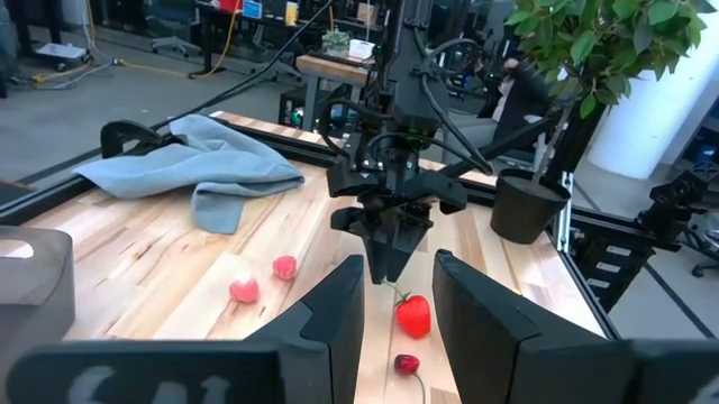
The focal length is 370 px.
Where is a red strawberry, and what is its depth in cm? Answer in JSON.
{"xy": [412, 308], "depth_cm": 39.5}
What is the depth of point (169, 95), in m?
3.598
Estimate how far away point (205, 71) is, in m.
4.597
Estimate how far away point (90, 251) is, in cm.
41.1
